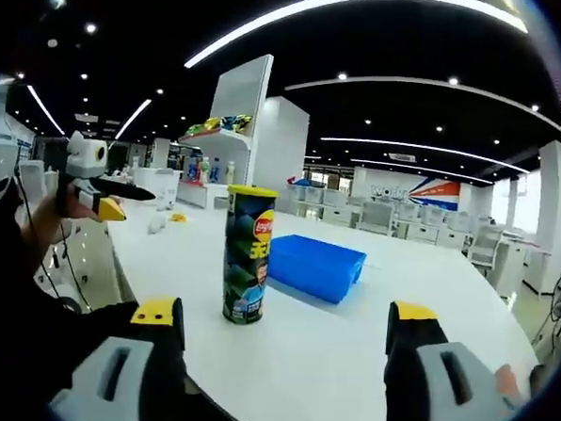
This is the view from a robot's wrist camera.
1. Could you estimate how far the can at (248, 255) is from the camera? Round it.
I'd estimate 0.25 meters.
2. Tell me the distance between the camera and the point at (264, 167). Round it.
I'd estimate 3.14 meters.
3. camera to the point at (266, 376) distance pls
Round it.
Somewhere near 0.17 meters.
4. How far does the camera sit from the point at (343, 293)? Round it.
Its depth is about 0.35 meters.
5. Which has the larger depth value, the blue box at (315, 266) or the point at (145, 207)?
The point at (145, 207).
